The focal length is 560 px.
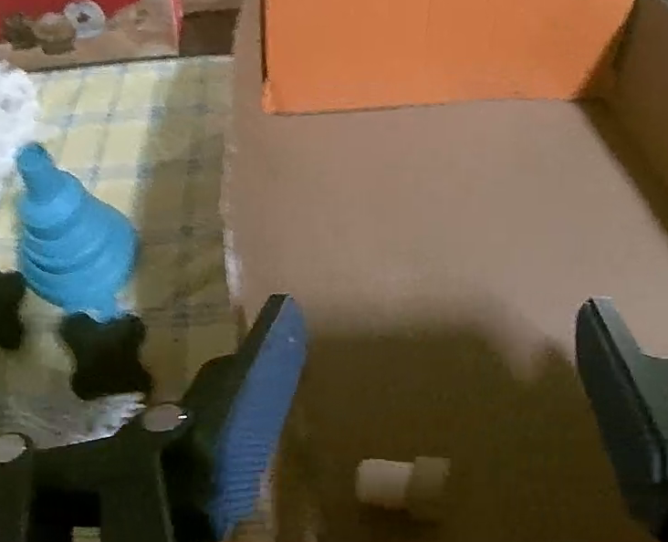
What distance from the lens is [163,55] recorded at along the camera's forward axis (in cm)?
64.7

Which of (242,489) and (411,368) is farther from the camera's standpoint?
(411,368)

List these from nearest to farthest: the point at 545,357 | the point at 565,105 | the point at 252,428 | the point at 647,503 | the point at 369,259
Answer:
the point at 647,503 < the point at 252,428 < the point at 545,357 < the point at 369,259 < the point at 565,105

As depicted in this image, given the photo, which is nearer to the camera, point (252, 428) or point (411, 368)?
point (252, 428)

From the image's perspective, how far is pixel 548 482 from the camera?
205 millimetres

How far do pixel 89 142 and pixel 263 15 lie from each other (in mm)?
130

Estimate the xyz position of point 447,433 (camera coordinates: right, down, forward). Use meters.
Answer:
(0.043, 0.067, 0.220)

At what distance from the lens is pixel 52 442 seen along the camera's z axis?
0.693 feet

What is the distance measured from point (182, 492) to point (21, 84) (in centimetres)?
30.7

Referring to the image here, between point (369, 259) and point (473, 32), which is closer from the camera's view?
point (369, 259)

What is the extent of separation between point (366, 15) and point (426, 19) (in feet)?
0.12

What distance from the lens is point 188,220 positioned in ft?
0.92

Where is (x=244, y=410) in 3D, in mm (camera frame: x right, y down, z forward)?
(-15, 22, 88)

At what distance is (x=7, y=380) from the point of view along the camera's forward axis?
0.23 meters

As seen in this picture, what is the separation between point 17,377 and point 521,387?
224mm

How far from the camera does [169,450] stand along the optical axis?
0.258 ft

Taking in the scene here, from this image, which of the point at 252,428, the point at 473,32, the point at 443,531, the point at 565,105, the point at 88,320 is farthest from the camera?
the point at 565,105

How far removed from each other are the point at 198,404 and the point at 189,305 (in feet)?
0.56

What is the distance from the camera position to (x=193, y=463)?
0.08m

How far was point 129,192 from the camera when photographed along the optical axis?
290 millimetres

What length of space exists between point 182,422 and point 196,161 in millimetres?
243

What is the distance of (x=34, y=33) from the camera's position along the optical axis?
580 millimetres

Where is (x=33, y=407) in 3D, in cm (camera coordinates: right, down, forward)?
(-13.4, 6.5, 22.0)
